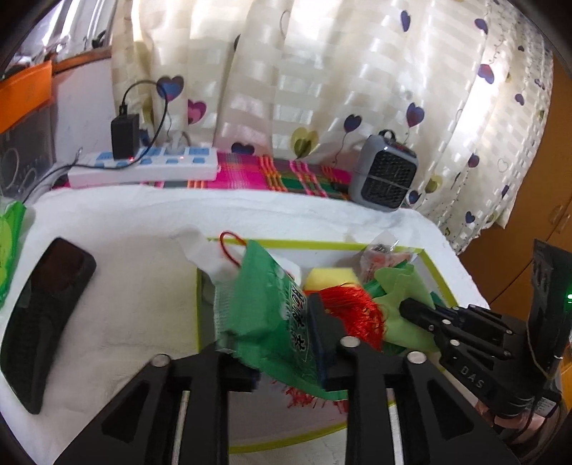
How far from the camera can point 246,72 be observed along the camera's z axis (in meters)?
0.27

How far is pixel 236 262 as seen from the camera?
15.6 cm

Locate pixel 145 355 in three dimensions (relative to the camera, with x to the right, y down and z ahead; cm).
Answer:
(-9.9, 8.0, 11.8)

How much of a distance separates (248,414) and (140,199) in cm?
25.1

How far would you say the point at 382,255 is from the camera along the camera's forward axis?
212mm

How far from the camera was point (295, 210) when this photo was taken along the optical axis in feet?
0.99

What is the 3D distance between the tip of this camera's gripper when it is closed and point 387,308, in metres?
0.10

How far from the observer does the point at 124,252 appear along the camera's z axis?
0.17 meters

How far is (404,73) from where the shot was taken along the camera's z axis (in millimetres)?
313

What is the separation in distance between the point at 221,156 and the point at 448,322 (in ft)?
1.35

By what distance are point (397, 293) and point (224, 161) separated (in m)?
0.34

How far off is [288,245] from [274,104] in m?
0.29

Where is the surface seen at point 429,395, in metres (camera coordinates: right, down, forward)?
(0.044, 0.046, 0.044)

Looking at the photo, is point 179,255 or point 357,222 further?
point 357,222

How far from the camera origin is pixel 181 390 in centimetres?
6.2

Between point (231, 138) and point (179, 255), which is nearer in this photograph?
point (179, 255)

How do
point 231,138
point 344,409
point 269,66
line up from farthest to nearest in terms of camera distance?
point 231,138
point 269,66
point 344,409

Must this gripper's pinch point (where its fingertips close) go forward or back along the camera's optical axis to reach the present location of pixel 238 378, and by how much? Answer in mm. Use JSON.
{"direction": "back", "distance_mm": 66}

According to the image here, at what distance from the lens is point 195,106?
310 millimetres

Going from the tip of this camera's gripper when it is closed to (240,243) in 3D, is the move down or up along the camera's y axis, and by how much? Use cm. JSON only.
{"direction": "up", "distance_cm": 3.5}

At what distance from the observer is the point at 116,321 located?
0.12 metres

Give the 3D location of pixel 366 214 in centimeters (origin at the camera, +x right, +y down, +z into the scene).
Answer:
(14.2, -5.0, 36.2)

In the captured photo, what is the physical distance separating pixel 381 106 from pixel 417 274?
0.37 meters

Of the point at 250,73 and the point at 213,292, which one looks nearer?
the point at 213,292

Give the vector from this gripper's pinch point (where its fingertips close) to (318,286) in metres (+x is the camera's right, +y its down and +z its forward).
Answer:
(0.026, -0.002, 0.036)

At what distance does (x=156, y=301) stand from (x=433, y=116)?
62.3cm

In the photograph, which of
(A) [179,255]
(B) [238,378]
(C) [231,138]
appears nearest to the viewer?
(B) [238,378]
